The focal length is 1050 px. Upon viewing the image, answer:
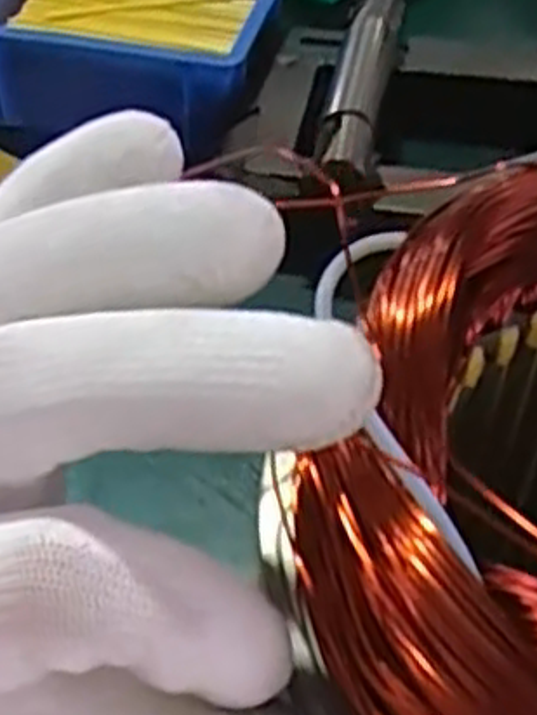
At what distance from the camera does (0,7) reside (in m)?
0.512

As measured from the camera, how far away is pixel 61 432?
0.146m

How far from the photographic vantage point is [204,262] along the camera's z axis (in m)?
0.152

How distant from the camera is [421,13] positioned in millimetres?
610

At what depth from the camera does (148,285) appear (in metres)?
0.153

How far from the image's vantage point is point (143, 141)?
17.6 cm

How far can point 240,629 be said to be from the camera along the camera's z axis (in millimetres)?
156

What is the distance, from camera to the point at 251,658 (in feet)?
0.517

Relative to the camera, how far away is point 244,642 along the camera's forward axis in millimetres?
156
